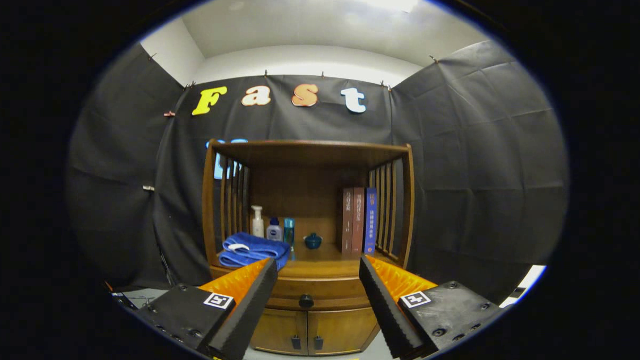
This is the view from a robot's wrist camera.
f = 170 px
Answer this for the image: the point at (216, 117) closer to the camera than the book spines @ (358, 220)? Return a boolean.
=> False
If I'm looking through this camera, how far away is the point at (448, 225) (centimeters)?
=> Roughly 70.8 cm.
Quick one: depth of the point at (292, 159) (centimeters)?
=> Roughly 56.7 cm.
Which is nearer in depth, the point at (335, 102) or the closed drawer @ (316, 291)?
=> The closed drawer @ (316, 291).
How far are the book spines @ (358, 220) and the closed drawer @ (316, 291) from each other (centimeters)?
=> Roughly 30.5 cm.
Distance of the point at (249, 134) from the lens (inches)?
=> Roughly 42.8 in.
